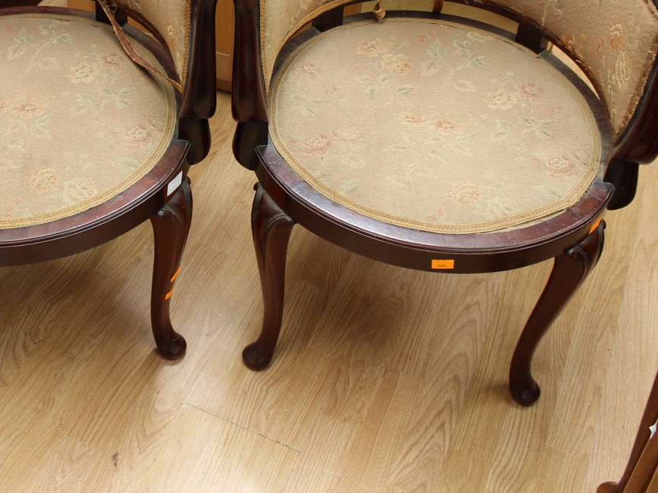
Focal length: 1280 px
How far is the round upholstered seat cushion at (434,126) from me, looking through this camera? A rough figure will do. About 5 ft.
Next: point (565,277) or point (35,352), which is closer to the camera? Point (565,277).
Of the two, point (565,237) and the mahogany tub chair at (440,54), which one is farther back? The mahogany tub chair at (440,54).
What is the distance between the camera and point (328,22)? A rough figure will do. About 6 ft.
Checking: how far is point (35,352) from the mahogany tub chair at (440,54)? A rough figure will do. About 2 ft.
